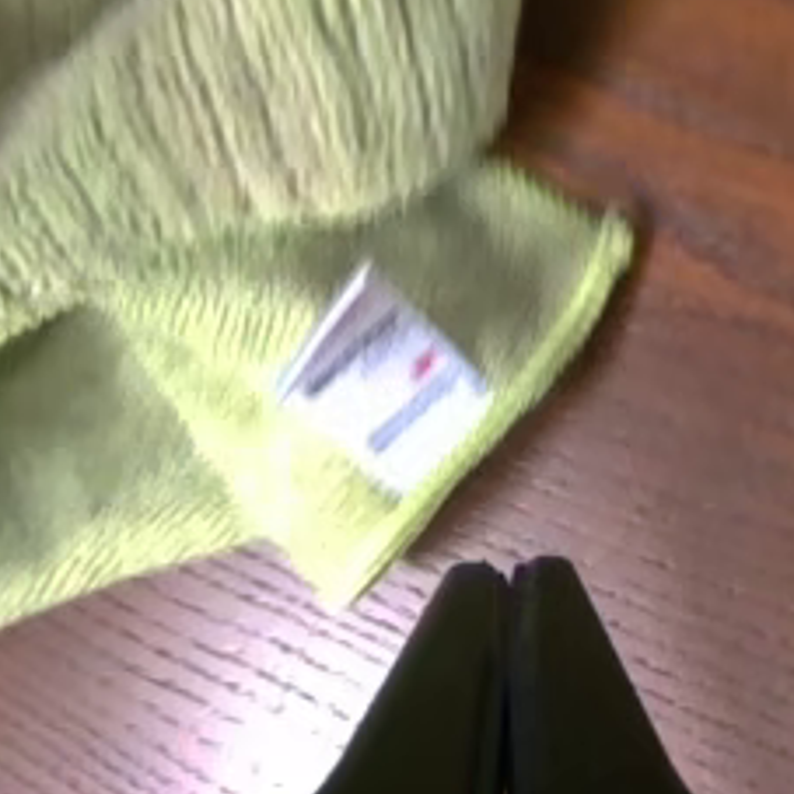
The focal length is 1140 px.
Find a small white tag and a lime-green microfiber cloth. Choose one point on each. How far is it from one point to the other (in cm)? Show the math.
Small white tag: pixel (379, 379), depth ≈ 18.1 cm
Lime-green microfiber cloth: pixel (190, 96), depth ≈ 17.2 cm
Gap across the image ≈ 5.2 cm
Depth gap = 18.1 − 17.2 = 0.9 cm
Distance = √(gap across the image² + depth gap²) = √(5.2² + 0.9²) = 5.3 cm
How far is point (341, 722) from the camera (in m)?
0.194
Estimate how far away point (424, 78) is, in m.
0.172
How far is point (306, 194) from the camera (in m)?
0.176
